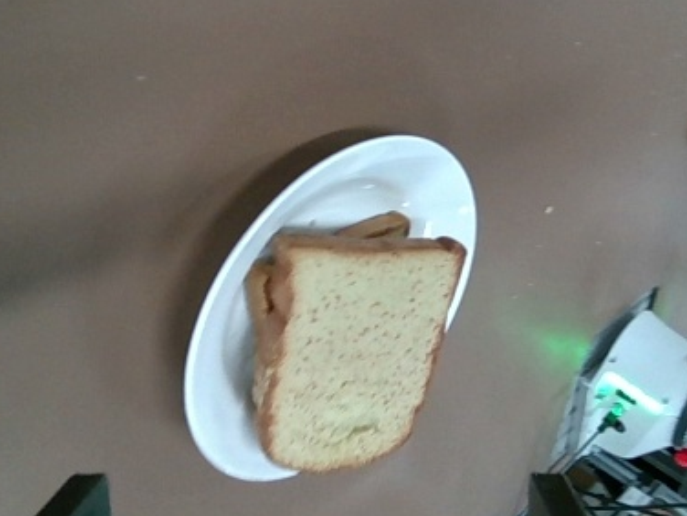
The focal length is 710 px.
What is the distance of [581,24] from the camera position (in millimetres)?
521

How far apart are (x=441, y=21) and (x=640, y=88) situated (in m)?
0.32

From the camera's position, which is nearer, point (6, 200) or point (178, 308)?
point (6, 200)

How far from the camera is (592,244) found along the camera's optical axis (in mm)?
724

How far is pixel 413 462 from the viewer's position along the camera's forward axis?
0.64m

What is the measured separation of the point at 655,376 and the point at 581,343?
0.367ft

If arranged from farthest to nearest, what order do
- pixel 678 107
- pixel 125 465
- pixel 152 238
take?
pixel 678 107, pixel 125 465, pixel 152 238

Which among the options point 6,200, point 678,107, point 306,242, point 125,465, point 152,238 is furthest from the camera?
point 678,107

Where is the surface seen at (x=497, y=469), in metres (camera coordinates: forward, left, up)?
(0.807, -0.175, -0.238)

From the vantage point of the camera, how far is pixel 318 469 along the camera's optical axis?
410mm

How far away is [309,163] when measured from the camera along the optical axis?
1.258 ft

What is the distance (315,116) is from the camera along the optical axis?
37.1 cm

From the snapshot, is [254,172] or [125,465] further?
[125,465]

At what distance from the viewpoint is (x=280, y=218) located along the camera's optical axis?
0.35 meters

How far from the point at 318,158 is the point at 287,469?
175mm

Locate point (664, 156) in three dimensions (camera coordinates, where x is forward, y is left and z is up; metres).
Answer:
(0.758, -0.352, 0.111)

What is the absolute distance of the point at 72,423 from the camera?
1.140 feet

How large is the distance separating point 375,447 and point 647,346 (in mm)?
576

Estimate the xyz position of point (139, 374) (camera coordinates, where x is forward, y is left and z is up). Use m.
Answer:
(0.365, 0.103, -0.058)

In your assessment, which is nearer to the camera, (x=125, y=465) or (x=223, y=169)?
(x=223, y=169)

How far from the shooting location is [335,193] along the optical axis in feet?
1.28

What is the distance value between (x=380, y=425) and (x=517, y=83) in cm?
25.4

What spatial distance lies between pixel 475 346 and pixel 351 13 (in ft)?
1.17
